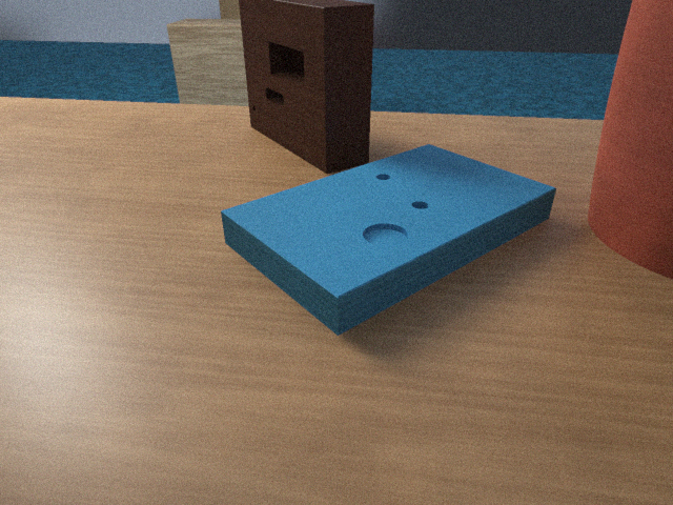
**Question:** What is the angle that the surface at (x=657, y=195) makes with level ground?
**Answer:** 84°

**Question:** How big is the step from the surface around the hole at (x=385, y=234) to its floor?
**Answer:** 0.3 centimetres

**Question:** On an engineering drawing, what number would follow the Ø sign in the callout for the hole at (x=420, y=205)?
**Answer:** 0.9 centimetres

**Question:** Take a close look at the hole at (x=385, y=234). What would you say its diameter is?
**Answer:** 2.2 centimetres

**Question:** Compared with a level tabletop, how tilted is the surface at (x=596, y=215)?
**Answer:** 82°

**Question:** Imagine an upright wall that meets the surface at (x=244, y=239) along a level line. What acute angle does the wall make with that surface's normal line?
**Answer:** 90°

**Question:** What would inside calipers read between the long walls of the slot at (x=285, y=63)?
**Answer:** 2.3 centimetres

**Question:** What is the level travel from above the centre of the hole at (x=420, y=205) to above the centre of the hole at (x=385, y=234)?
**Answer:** 3.8 centimetres

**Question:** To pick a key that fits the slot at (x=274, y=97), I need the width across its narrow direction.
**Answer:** 1.0 centimetres

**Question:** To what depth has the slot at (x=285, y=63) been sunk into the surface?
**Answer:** 1.9 centimetres

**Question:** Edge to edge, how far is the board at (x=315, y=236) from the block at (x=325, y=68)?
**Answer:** 3.6 centimetres

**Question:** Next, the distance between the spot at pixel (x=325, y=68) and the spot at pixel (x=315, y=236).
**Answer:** 13.3 centimetres

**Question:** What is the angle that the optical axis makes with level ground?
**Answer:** 32°

